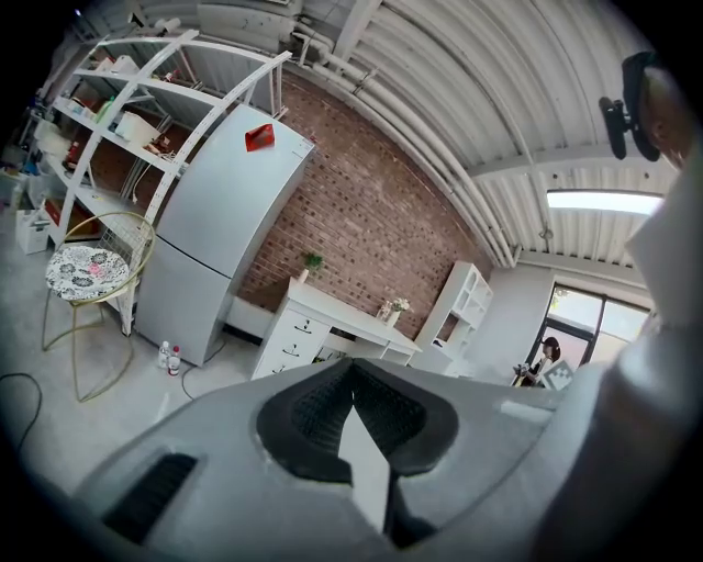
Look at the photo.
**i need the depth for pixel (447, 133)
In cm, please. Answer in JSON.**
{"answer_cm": 135.4}

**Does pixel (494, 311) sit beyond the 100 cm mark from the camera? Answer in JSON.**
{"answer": true}

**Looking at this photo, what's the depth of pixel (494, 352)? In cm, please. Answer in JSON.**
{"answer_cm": 202.0}

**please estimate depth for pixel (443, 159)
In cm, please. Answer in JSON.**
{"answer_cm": 143.0}

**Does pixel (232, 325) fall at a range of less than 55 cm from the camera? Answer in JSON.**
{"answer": false}

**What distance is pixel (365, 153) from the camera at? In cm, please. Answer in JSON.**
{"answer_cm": 144.3}

